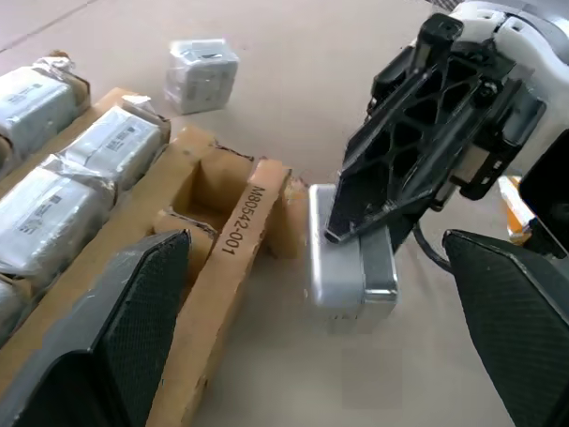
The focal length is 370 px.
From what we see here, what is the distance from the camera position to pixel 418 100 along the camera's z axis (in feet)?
0.351

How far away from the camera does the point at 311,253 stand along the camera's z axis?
99 mm

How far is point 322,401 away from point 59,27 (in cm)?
29.2

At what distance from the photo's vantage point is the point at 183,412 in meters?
0.114

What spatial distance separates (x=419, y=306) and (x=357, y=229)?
0.145 m

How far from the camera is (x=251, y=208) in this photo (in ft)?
0.563

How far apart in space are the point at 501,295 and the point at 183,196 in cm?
13.7

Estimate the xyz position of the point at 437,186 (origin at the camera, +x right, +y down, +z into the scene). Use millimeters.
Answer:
(41, -7, 98)

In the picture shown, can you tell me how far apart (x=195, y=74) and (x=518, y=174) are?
181 millimetres

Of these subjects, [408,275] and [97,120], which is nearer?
[97,120]

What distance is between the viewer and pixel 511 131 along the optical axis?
120 mm

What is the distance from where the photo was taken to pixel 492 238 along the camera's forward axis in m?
0.087

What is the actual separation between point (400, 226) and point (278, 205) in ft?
0.282

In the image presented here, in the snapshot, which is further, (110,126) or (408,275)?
(408,275)

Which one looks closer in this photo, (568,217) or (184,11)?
(568,217)

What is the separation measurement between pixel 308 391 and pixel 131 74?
22.8 centimetres

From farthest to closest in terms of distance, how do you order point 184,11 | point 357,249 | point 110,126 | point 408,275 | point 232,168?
1. point 184,11
2. point 408,275
3. point 232,168
4. point 110,126
5. point 357,249

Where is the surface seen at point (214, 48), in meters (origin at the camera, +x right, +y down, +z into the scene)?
(-0.045, -0.105, 0.233)

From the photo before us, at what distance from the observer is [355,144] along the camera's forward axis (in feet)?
0.344

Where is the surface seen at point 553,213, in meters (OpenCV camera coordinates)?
(0.105, 0.000, 0.142)

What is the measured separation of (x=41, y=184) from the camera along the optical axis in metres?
0.130

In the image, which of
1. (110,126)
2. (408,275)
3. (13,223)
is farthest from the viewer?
(408,275)

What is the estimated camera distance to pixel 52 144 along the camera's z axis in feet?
0.520
